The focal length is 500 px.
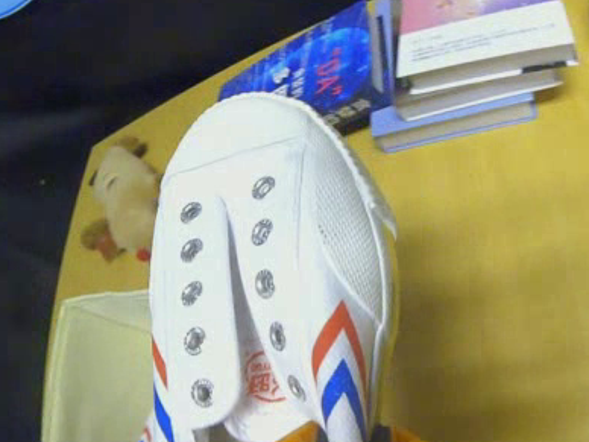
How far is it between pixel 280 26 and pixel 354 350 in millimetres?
772

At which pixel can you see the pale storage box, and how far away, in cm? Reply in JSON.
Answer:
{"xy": [94, 423], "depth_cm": 41.6}

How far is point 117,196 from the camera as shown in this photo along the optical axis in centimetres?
68.0

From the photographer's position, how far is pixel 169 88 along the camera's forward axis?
91.3cm

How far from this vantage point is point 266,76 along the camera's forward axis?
62.1 cm

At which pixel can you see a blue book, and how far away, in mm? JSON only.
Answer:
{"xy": [319, 64], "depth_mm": 543}

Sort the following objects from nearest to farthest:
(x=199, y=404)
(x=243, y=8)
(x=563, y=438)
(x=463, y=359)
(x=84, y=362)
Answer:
(x=199, y=404)
(x=563, y=438)
(x=463, y=359)
(x=84, y=362)
(x=243, y=8)

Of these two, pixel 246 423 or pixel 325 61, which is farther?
pixel 325 61

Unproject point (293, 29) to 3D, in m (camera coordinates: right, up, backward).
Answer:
(-0.009, 0.369, -0.786)

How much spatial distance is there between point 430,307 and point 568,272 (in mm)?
122

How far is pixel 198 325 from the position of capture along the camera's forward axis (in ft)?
0.49

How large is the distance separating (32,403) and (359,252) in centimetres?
116.3

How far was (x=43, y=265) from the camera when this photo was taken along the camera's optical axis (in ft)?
3.81

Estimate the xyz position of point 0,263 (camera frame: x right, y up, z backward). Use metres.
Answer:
(-0.737, -0.115, -1.086)

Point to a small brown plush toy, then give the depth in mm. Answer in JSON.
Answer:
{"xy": [122, 193], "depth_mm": 677}

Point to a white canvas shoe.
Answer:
(264, 271)

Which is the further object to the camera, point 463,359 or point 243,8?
point 243,8

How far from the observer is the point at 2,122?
38.38 inches

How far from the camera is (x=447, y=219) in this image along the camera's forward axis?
0.44m

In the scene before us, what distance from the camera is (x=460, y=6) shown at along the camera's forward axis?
41.9 centimetres

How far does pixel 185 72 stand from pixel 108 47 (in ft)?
0.52
